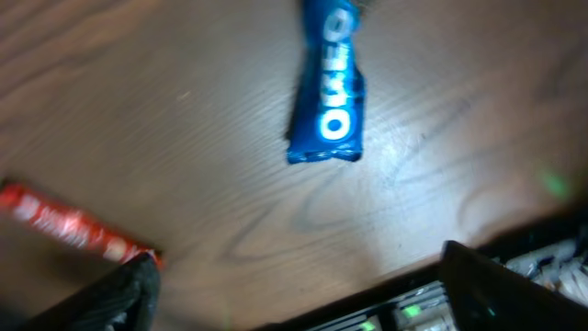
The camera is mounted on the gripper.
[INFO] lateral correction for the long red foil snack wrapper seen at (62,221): left
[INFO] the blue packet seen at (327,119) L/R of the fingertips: right
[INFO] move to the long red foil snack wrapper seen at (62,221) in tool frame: 8.3 inches left / 3.5 inches down / 5.9 inches forward
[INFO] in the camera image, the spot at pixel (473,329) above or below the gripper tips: below
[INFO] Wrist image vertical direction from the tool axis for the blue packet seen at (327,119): up
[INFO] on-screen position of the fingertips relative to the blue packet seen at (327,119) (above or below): below
